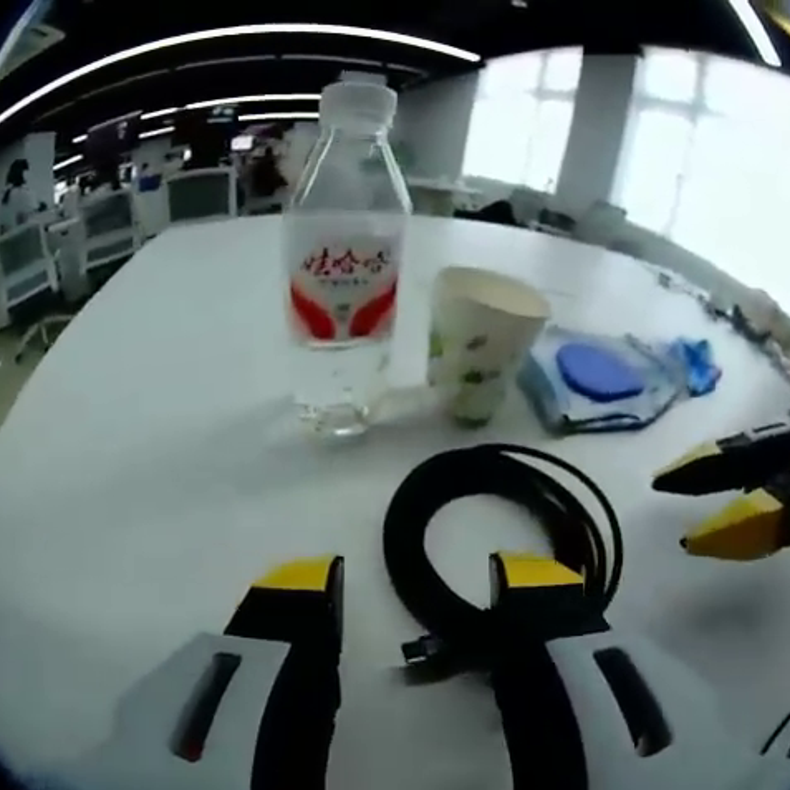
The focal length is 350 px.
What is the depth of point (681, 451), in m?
0.226
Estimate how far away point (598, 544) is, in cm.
14.4
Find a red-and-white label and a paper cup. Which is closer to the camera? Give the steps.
Red-and-white label: pixel (343, 277), depth ≈ 13.3 cm
Paper cup: pixel (487, 315), depth ≈ 16.6 cm
Compare the depths: 13.3 < 16.6
Answer: red-and-white label
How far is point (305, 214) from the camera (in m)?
0.118
